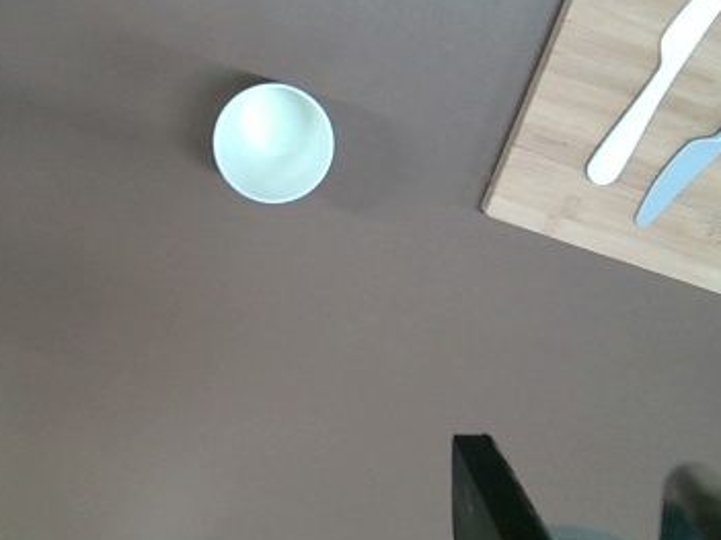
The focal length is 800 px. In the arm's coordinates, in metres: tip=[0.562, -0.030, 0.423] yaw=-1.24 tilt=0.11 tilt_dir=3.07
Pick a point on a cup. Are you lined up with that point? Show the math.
Cup: pixel (272, 134)
Going straight down, the gripper lands at: (273, 119)
Offset right in the image ≈ -0.001 m
Offset up in the image ≈ -0.011 m
Image right, in the arm's axes = (cos(yaw), sin(yaw)) = (cos(-1.24), sin(-1.24)) = (0.325, -0.946)
Image up, in the arm's axes = (-sin(yaw), cos(yaw)) = (0.946, 0.325)
Move = offset right * image right + offset up * image up = -0.001 * (0.325, -0.946) + (-0.011) * (0.946, 0.325) = (-0.011, -0.003) m
New position = tip + move = (0.562, -0.030) + (-0.011, -0.003) = (0.551, -0.033) m
Length of the move = sqrt((-0.011)^2 + (-0.003)^2) = 0.011 m
Lined up (within 0.02 m)? 0.011 < 0.02, so yes
